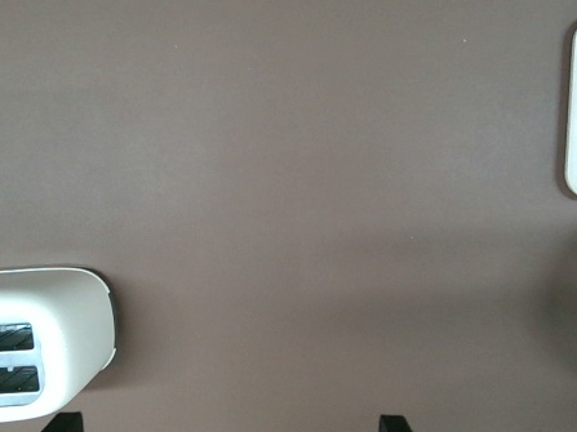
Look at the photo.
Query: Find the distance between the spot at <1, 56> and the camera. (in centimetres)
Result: 58 cm
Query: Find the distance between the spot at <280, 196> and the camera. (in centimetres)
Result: 61 cm
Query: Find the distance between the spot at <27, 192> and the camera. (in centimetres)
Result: 59 cm
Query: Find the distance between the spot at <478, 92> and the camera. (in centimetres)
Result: 63 cm
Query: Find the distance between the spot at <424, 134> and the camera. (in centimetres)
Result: 62 cm
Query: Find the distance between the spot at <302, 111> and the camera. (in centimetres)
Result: 61 cm
